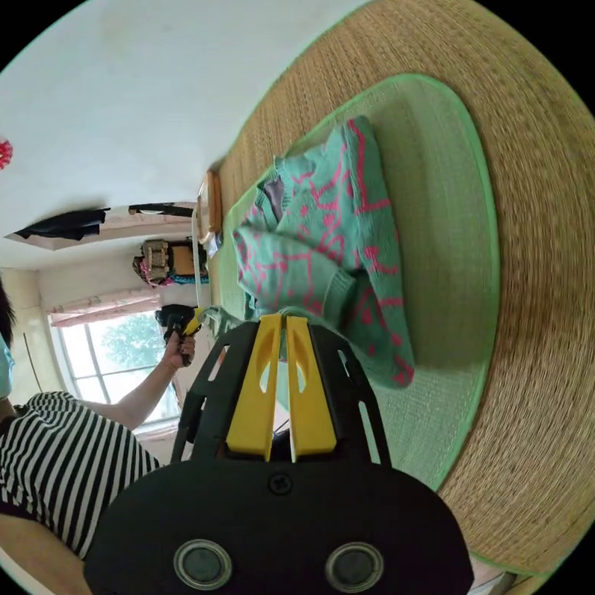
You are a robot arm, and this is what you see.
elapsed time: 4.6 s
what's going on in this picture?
a black and yellow gripper is over a green and pink knit sweater on a woven mat, while a person in a striped top holds another gripper near a window.
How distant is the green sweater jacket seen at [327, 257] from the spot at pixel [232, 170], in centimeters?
~73.6cm
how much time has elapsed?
4.6 seconds have elapsed.
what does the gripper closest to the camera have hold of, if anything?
looks like nothing clearly gripped, though its tips are by the knitwear
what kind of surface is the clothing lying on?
it's lying on a woven mat with green edging.
